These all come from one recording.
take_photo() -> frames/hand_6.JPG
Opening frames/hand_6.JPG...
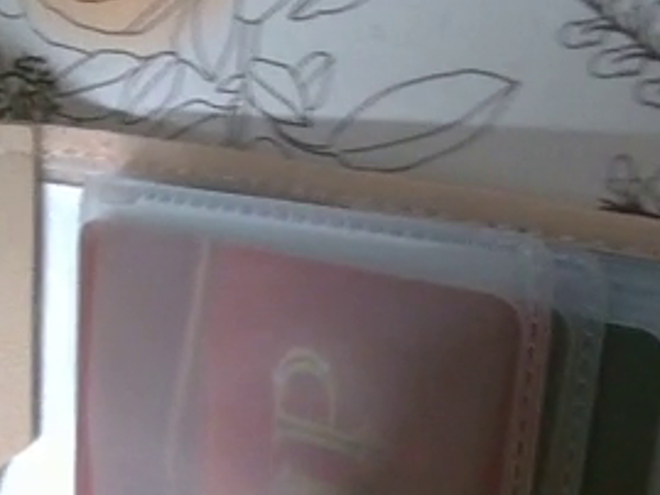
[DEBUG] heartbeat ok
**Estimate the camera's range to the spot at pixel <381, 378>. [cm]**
9.3 centimetres

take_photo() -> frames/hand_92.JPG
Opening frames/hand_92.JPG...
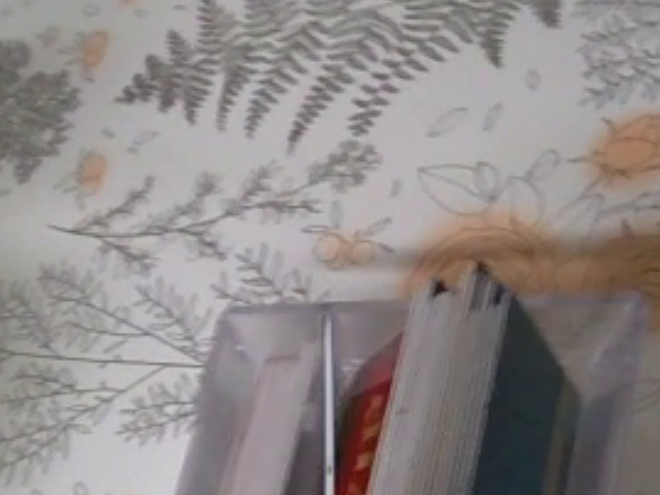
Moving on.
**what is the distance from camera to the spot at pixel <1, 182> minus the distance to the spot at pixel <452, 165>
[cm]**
8.1 centimetres

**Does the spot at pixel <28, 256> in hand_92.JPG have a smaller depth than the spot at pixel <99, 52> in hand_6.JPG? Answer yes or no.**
no

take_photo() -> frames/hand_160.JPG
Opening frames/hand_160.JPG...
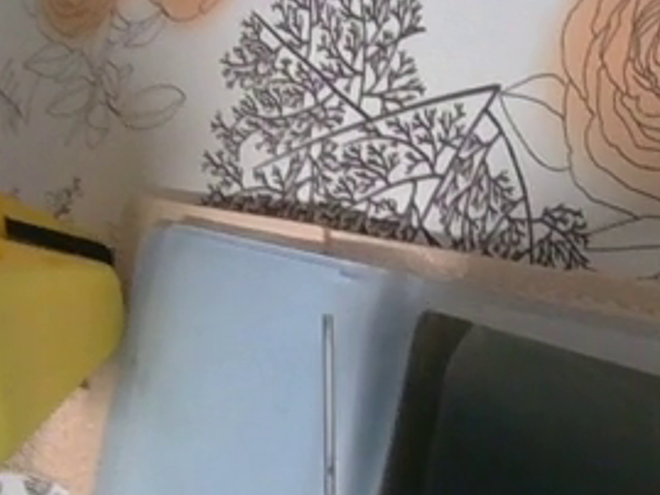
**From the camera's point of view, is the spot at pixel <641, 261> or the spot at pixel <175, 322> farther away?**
the spot at pixel <175, 322>

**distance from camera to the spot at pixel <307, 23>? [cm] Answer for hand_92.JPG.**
32.9 centimetres

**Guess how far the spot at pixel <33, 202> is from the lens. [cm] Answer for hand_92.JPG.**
34.4 centimetres

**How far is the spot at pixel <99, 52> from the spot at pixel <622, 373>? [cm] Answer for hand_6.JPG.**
7.2 centimetres

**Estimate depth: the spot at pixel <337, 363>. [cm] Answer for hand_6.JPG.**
9.5 centimetres

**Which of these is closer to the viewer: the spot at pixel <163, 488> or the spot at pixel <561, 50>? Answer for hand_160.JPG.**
the spot at pixel <561, 50>

